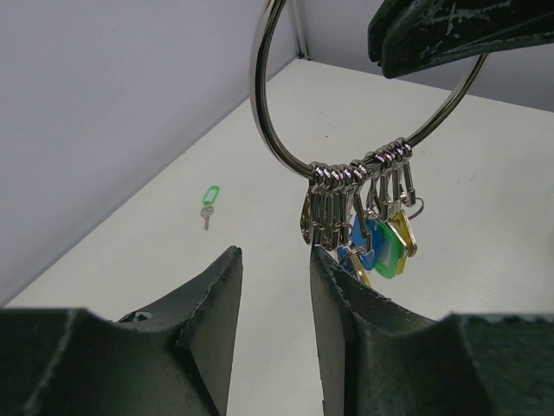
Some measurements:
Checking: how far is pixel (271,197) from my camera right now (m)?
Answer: Roughly 0.611 m from the viewpoint.
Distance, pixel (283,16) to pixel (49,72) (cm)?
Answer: approx 55.7 cm
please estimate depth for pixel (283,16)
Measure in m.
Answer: Its depth is about 0.845 m.
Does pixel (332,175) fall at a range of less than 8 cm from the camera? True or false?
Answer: false
